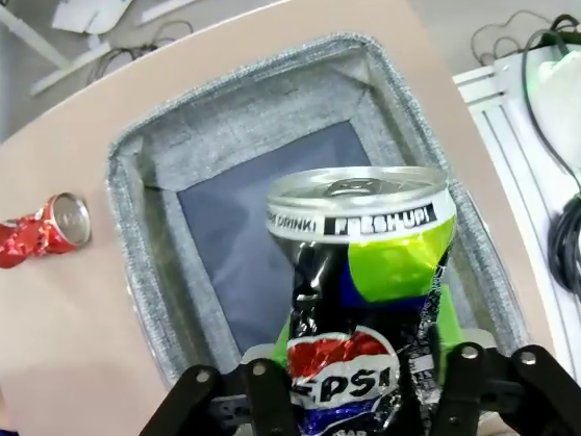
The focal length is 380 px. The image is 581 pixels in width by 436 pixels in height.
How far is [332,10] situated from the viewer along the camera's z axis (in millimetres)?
335

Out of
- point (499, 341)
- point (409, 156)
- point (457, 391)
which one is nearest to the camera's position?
point (457, 391)

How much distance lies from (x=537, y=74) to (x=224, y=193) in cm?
44.1

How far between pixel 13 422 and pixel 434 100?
594 mm

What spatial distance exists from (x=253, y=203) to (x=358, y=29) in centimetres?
19.6

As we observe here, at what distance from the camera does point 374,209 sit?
3.70 inches

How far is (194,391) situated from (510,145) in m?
0.477

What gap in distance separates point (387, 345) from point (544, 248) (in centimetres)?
43.4

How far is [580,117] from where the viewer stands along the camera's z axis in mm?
327

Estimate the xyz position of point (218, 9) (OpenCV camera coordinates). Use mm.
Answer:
(-291, -819, 1316)

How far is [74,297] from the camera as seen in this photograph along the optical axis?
0.328m

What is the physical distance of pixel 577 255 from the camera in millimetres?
382

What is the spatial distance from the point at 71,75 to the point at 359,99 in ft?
5.137

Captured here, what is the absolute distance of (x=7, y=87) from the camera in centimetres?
142.0

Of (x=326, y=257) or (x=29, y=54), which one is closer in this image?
(x=326, y=257)

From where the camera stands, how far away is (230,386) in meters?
0.103

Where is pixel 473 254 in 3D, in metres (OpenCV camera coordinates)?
(0.118, 0.024, 0.224)

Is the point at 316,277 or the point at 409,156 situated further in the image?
the point at 409,156

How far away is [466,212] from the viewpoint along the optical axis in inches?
8.68

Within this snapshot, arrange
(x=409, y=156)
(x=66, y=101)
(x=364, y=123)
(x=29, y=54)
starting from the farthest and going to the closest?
(x=29, y=54)
(x=66, y=101)
(x=364, y=123)
(x=409, y=156)

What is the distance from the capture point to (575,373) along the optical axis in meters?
0.383

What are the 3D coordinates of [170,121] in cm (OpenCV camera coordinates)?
(-9.0, -7.2, 26.7)

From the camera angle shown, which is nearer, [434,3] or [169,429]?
[169,429]
